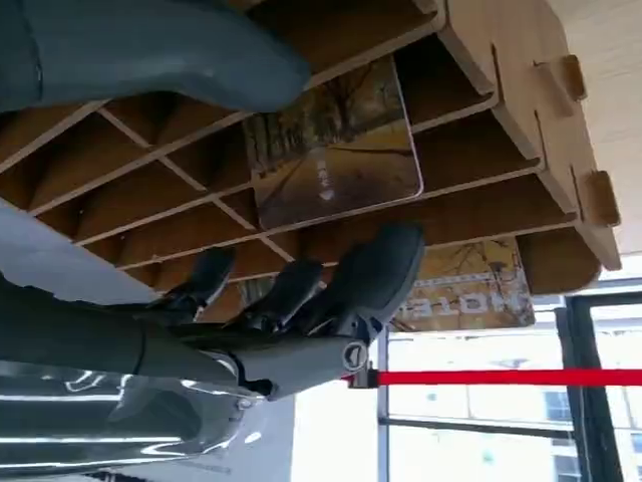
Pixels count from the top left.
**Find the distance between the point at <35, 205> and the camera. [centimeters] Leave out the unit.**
19.4

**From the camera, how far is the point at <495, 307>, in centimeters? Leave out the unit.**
17.4

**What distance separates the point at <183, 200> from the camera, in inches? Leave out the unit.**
6.9

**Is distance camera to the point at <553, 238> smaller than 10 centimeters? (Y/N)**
N

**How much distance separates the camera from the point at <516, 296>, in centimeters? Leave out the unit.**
17.2

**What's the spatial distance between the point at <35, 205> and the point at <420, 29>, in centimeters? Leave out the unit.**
18.5

